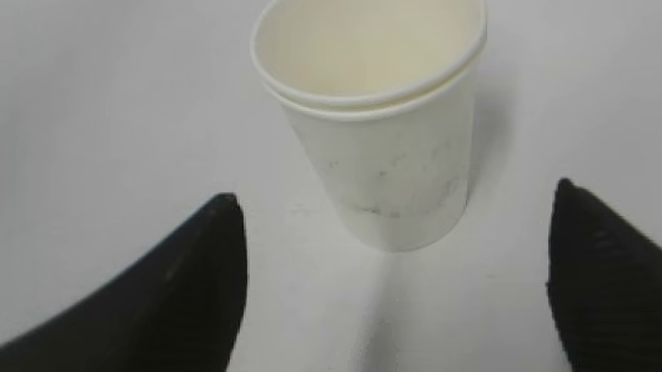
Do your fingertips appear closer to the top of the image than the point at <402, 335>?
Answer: Yes.
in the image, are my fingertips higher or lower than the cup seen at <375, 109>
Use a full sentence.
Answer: The fingertips are lower in the image.
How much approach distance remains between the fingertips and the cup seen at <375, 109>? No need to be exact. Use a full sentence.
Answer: Counting only the direction the gripper points, the cup seen at <375, 109> is ahead of the jaw tips by 5 centimeters.
